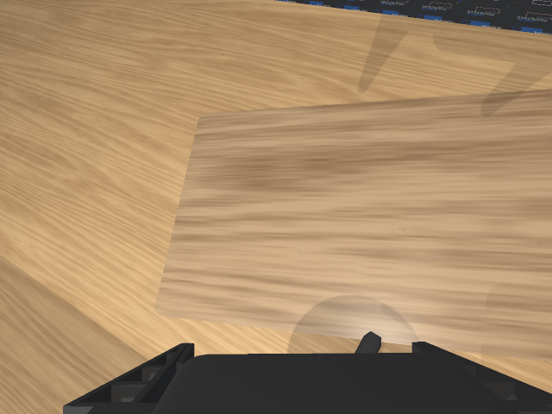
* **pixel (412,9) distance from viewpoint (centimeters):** 149.2
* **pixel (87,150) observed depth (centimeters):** 46.3
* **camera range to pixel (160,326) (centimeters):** 34.6
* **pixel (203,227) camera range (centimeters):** 37.2
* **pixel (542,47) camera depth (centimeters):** 34.5
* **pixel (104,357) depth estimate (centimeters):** 35.0
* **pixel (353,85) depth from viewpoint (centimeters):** 38.8
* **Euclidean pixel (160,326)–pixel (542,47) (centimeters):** 44.8
